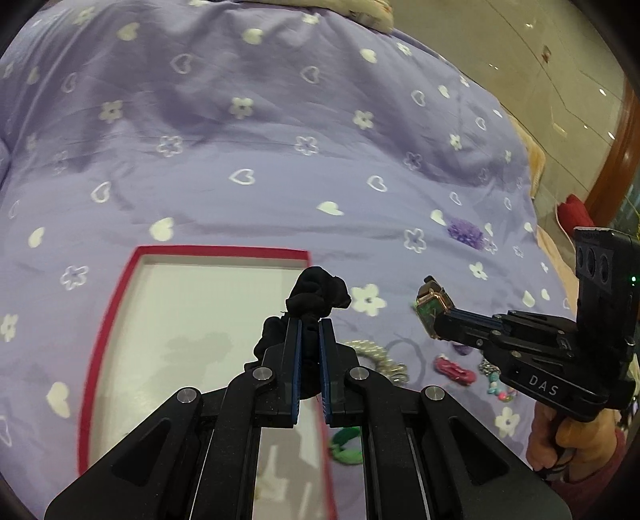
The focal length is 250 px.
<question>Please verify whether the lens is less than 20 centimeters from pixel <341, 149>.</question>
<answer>No</answer>
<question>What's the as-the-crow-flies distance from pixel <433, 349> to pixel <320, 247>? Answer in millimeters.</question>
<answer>They're about 192 millimeters apart.</answer>
